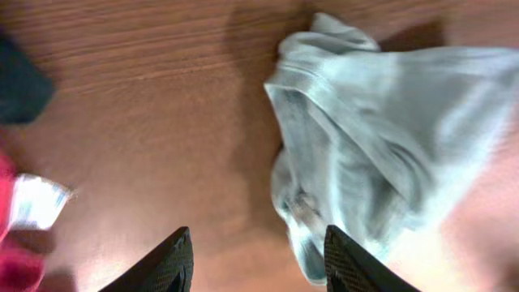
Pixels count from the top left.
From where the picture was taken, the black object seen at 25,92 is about 6.4 in away.
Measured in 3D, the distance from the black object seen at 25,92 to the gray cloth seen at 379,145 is 9.8 in.
